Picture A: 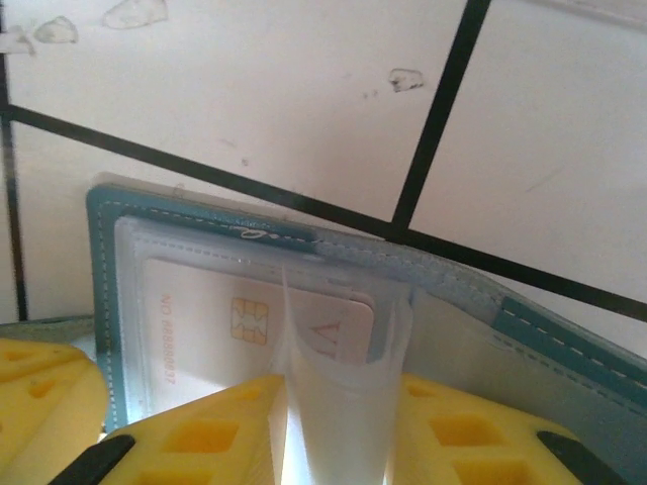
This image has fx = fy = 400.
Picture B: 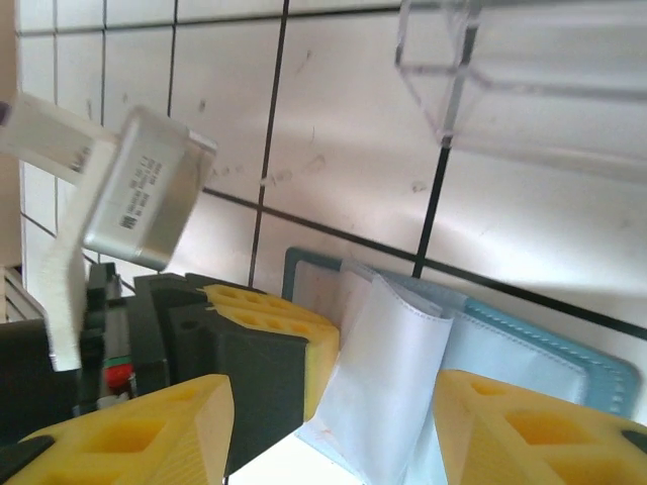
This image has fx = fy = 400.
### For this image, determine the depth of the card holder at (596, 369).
Close to 0.13 meters.

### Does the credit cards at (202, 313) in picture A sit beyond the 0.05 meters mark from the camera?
yep

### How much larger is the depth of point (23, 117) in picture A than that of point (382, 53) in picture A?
Point (23, 117) in picture A is farther by 0.02 meters.

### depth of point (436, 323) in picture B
The depth is 0.15 meters.

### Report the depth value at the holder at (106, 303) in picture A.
The holder at (106, 303) in picture A sits about 0.11 meters away.

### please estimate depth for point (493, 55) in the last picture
It's roughly 0.14 meters from the lens.

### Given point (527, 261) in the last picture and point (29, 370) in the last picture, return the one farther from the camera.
I think point (527, 261) in the last picture.

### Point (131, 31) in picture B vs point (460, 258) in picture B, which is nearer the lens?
Point (460, 258) in picture B sits closer.

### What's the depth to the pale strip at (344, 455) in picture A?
0.10 meters, roughly.

